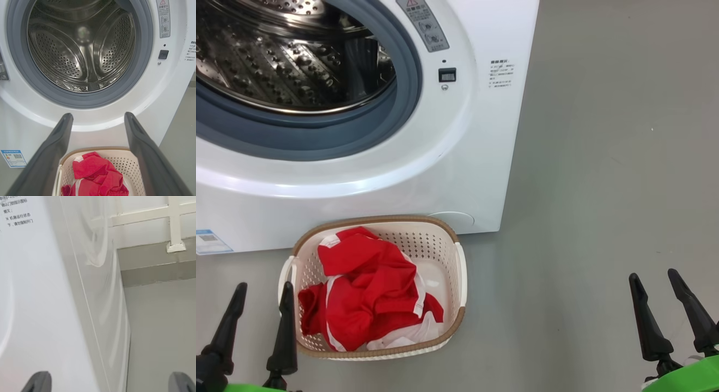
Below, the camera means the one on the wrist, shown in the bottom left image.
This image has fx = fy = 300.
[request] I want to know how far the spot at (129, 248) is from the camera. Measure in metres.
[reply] ~1.290 metres
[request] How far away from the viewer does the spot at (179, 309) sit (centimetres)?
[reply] ~95.3 centimetres
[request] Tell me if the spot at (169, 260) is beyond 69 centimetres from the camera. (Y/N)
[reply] Y
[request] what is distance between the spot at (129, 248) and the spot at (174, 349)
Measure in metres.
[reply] ~0.611 metres
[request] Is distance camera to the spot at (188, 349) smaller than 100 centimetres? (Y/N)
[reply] Y
